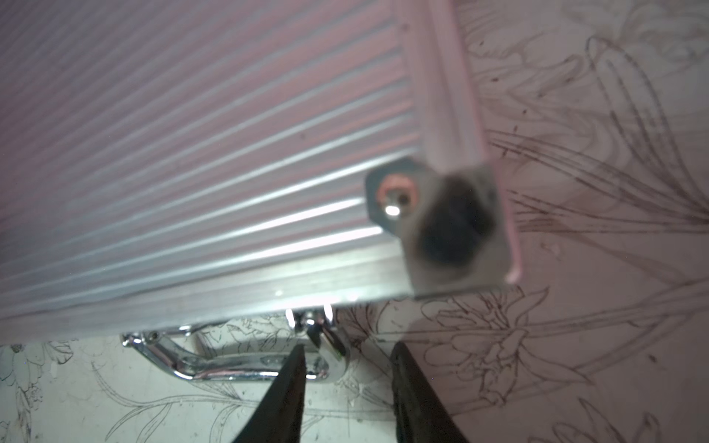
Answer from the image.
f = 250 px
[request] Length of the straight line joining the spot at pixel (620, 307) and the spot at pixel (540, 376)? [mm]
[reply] approximately 31 millimeters
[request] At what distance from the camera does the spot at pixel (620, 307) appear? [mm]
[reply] approximately 75 millimeters
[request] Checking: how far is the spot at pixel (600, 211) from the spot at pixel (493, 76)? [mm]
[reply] approximately 54 millimeters
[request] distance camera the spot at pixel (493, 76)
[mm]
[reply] approximately 89 millimeters
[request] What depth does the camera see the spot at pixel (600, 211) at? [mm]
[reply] approximately 78 millimeters
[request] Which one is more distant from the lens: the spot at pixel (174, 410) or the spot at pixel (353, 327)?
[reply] the spot at pixel (174, 410)
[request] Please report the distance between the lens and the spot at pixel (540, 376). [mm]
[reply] approximately 82 millimeters
